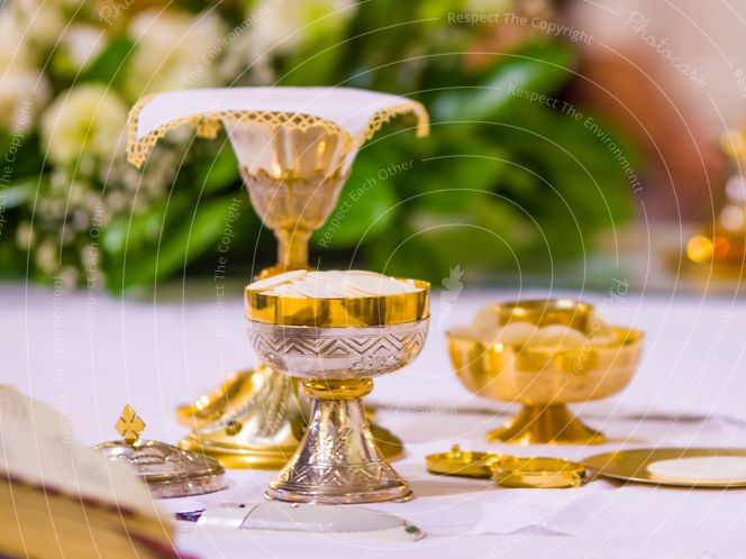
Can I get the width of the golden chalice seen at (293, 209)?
Around 0.12 m, I'd say.
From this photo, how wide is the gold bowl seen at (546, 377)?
Just about 0.10 m.
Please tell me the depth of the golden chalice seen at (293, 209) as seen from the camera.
Its depth is about 1.25 m.
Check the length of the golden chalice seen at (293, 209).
I make the golden chalice seen at (293, 209) about 0.23 m.
